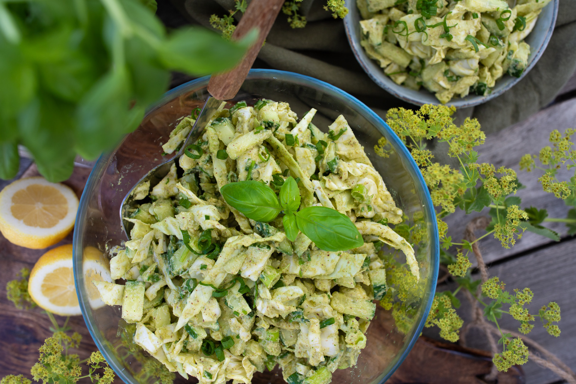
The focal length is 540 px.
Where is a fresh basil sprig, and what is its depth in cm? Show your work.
Pixel: (294, 219)
Endpoints: (223, 185), (363, 243)
Size in pixels = sqrt((363 - 223)^2 + (243 - 185)^2) = 152 px
Real size ≈ 9.4 cm
Depth = focal length * real size / size in pixels = 540 * 9.4 / 152 = 33.4 cm
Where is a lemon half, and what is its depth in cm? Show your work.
Pixel: (62, 280)
Endpoints: (29, 293), (107, 266)
Size in pixels = sqrt((107 - 29)^2 + (293 - 266)^2) = 83 px
Real size ≈ 7.1 cm
Depth = focal length * real size / size in pixels = 540 * 7.1 / 83 = 46.2 cm
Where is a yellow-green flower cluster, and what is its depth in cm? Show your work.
Pixel: (445, 318)
Endpoints: (434, 296), (455, 342)
Size in pixels = sqrt((455 - 434)^2 + (342 - 296)^2) = 51 px
Real size ≈ 4.0 cm
Depth = focal length * real size / size in pixels = 540 * 4.0 / 51 = 42.4 cm
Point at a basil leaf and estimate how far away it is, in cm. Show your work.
Pixel: (328, 228)
Endpoints: (295, 213), (363, 243)
Size in pixels = sqrt((363 - 295)^2 + (243 - 213)^2) = 74 px
Real size ≈ 4.5 cm
Depth = focal length * real size / size in pixels = 540 * 4.5 / 74 = 32.8 cm
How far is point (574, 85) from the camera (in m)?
0.51
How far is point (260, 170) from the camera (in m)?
0.36
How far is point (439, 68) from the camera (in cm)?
43.5
